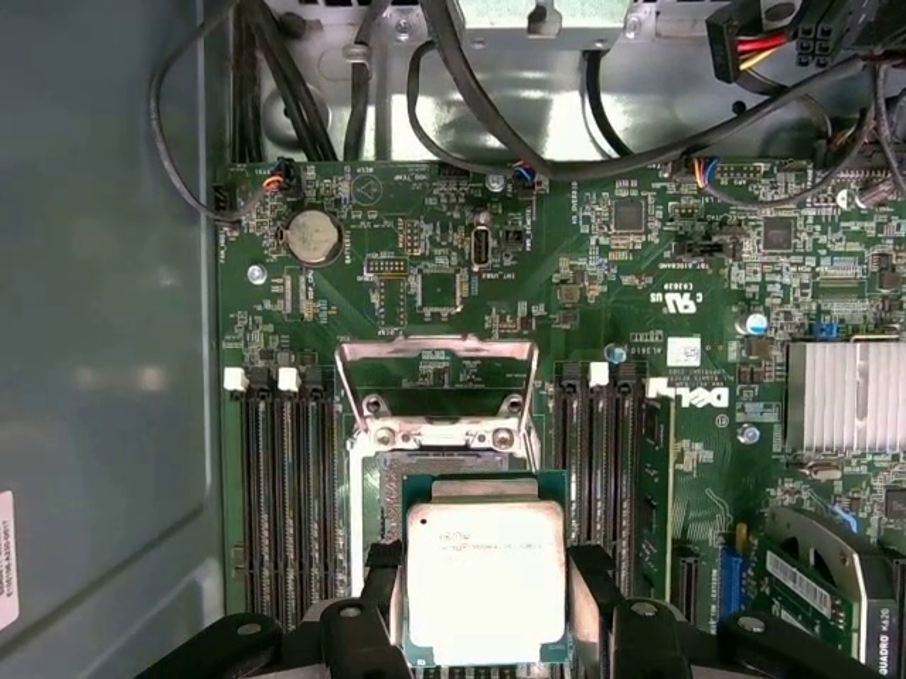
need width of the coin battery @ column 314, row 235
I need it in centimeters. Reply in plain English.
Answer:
In reality, the coin battery @ column 314, row 235 is 2.4 centimeters wide.
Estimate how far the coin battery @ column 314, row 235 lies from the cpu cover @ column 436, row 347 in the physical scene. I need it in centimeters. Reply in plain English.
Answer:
As the crow flies, the cpu cover @ column 436, row 347 to the coin battery @ column 314, row 235 is 6.4 centimeters.
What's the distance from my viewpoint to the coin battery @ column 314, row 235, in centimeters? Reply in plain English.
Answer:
The range from the camera to the coin battery @ column 314, row 235 is 21.6 centimeters.
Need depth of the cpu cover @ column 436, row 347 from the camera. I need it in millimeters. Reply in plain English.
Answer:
Along the camera's viewing axis, the cpu cover @ column 436, row 347 is 221 millimeters out.
